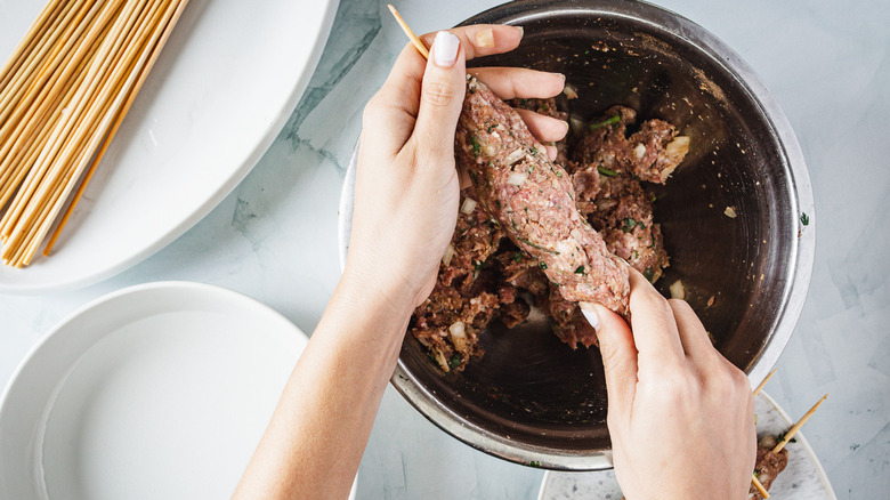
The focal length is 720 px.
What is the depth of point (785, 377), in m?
0.472
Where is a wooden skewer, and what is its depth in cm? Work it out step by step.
Location: (798, 426)
Endpoints: (773, 452), (826, 394)
Size in the image = √((826 - 773)² + (452 - 394)²) = 79 px
Real size ≈ 4.7 cm
Depth = focal length × real size / size in the image = 720 × 4.7 / 79 = 42.8 cm
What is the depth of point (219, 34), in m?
0.458
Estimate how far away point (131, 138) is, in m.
0.458
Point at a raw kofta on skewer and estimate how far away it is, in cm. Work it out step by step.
Location: (535, 201)
Endpoints: (467, 78), (620, 313)
Size in the image = √((620 - 467)² + (313 - 78)²) = 280 px
Real size ≈ 13.4 cm
Depth = focal length × real size / size in the image = 720 × 13.4 / 280 = 34.5 cm
